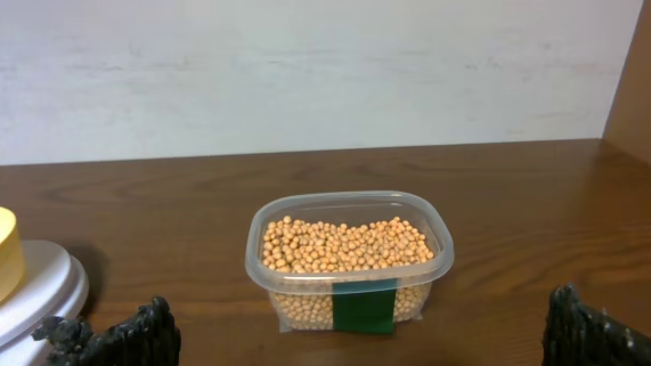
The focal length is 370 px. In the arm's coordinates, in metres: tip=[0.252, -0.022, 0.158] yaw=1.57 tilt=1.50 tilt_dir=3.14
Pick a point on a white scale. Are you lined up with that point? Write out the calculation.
White scale: pixel (50, 294)
Going straight down, the gripper lands: below the picture
Gap right in the picture ~ -0.235 m
Gap up in the picture ~ 0.148 m
Picture right, in the arm's axes = (cos(yaw), sin(yaw)) = (cos(1.57), sin(1.57)) = (0.001, 1.000)
Picture up, in the arm's axes = (-sin(yaw), cos(yaw)) = (-1.000, 0.001)
Move = gap right * picture right + gap up * picture up = -0.235 * (0.001, 1.000) + 0.148 * (-1.000, 0.001) = (-0.148, -0.235) m
Goal = tip + move = (0.252, -0.022) + (-0.148, -0.235) = (0.104, -0.257) m
Distance to move = sqrt((-0.148)**2 + (-0.235)**2) = 0.278 m
Lined up (within 0.02 m)? 0.278 >= 0.02, so no
